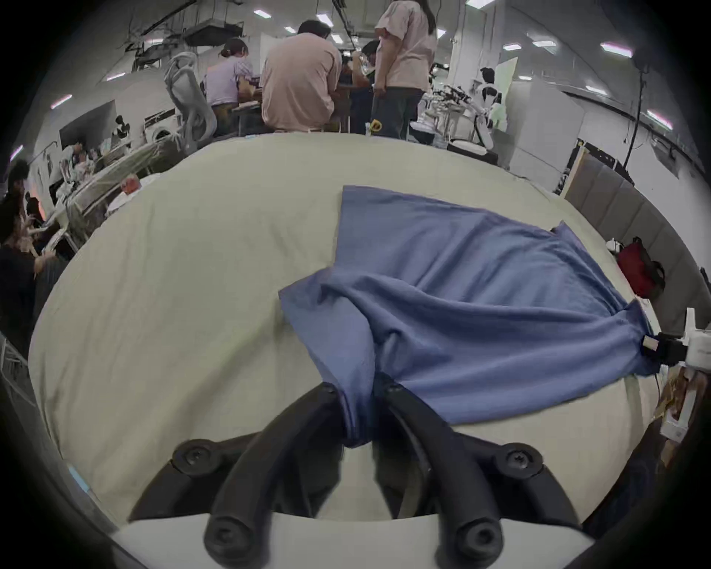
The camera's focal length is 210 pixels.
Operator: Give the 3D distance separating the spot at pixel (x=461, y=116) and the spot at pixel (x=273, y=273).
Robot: 387.3 centimeters
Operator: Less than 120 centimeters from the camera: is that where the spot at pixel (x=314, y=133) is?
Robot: yes
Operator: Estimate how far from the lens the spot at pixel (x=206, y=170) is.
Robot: 43.5 centimeters
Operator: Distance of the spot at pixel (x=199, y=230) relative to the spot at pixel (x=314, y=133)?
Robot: 75.8 centimeters
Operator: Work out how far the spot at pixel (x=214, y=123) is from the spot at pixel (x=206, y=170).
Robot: 96.3 centimeters
